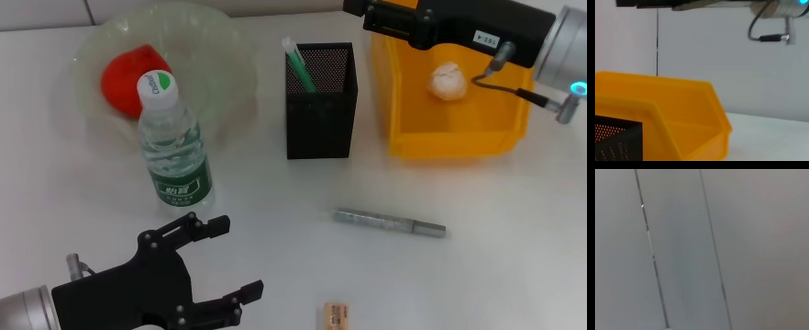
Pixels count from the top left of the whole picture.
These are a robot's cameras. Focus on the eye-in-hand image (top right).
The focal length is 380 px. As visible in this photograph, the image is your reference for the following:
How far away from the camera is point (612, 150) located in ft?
1.019

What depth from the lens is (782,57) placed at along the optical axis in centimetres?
78.7

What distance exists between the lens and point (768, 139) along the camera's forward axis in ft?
2.151

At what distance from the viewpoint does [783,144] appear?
0.631 m

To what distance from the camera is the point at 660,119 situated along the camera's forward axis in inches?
15.07

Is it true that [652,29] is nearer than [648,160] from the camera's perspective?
No

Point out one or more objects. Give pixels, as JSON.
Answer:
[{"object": "trash can", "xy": [669, 118]}]

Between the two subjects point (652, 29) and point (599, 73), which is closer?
point (599, 73)

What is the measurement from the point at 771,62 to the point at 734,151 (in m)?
0.267

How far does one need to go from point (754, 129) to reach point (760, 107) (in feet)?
0.388

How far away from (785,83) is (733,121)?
139 mm

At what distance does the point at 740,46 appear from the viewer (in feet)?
2.662

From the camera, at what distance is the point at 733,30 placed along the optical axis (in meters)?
0.810

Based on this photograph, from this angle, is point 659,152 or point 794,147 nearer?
point 659,152

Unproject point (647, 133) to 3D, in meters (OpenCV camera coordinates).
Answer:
(-0.057, 0.055, 0.396)

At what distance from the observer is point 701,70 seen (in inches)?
33.46

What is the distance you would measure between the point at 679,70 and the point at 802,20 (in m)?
0.292

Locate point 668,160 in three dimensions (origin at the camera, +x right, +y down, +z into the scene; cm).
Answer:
(-3.4, 8.2, 39.0)
